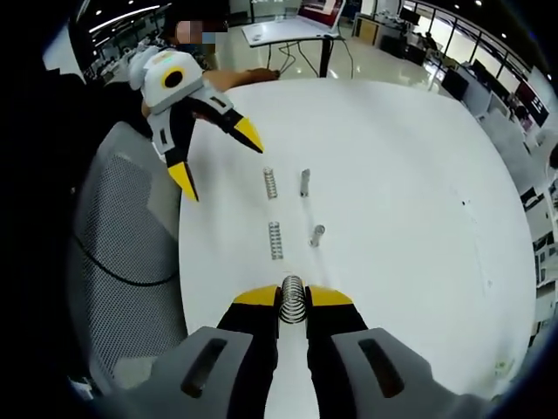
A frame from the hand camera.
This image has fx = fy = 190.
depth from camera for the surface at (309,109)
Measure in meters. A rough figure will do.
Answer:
It's roughly 0.40 meters from the lens.
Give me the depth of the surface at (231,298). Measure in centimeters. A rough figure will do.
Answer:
23 centimeters.
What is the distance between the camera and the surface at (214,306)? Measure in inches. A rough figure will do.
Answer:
It's 9 inches away.
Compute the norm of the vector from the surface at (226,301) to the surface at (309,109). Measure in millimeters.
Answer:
Close to 431 millimeters.
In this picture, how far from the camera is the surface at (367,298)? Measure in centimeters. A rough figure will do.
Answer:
That's 22 centimeters.
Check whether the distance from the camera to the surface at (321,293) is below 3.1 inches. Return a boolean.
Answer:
false
